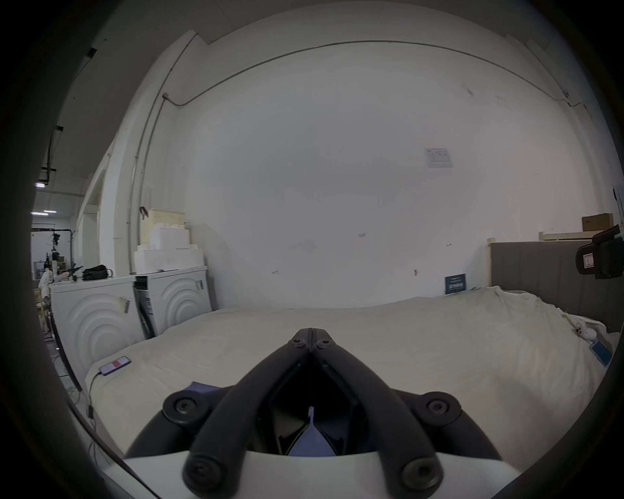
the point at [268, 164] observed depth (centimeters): 134
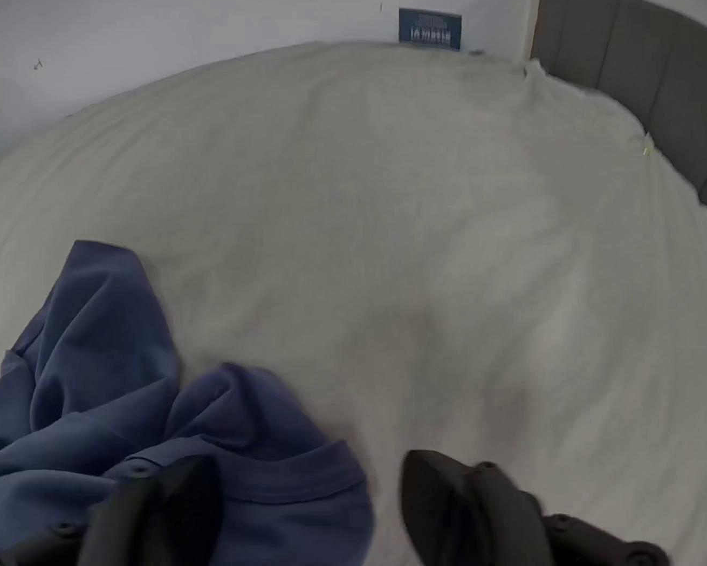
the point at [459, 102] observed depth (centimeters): 32
